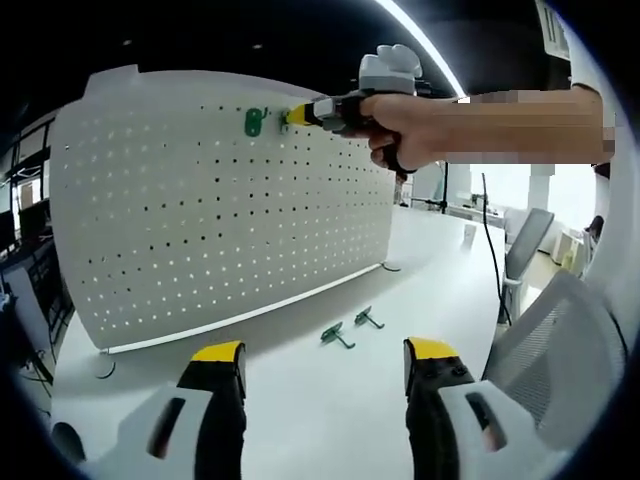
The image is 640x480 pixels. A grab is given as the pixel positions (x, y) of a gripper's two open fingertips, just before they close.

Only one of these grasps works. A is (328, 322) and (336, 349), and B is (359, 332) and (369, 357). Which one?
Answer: A

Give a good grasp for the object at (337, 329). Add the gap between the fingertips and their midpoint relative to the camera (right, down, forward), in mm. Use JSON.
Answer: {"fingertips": [[331, 323], [334, 347]], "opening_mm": 58, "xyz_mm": [15, 140, 309]}

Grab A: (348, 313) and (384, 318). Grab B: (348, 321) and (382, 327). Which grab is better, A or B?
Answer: A

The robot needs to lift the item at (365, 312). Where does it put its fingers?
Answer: [[349, 317], [382, 322]]

